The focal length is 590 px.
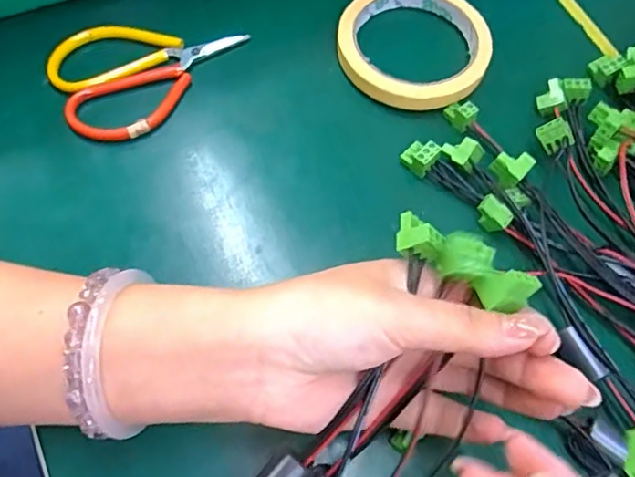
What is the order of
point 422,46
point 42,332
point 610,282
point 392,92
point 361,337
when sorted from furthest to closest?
point 422,46, point 392,92, point 610,282, point 42,332, point 361,337

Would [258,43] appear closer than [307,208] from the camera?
No

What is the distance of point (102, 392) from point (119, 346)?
19mm

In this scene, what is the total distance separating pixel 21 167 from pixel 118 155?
0.052m

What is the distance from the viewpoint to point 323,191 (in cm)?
33.6

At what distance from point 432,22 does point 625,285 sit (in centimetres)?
20.9

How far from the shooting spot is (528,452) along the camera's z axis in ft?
0.608

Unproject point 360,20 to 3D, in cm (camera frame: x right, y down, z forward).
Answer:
(2.8, -14.1, 37.6)

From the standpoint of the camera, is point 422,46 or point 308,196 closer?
point 308,196

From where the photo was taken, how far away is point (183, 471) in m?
0.286

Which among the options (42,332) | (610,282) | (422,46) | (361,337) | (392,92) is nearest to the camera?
(361,337)

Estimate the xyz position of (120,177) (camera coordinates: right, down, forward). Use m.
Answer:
(-0.108, -0.034, 0.324)

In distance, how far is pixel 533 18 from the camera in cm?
40.6

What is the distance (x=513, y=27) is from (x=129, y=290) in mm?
323

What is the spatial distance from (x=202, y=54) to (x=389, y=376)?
22.8 centimetres

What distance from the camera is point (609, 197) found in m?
0.341

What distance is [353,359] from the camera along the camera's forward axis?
20.9 centimetres

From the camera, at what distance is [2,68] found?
1.141ft

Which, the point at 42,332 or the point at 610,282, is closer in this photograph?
the point at 42,332

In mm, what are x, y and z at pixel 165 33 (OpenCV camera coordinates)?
(-93, -126, 359)

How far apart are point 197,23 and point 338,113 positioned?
105 mm

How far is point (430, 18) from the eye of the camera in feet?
1.288

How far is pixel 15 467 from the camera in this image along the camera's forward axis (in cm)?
39.8
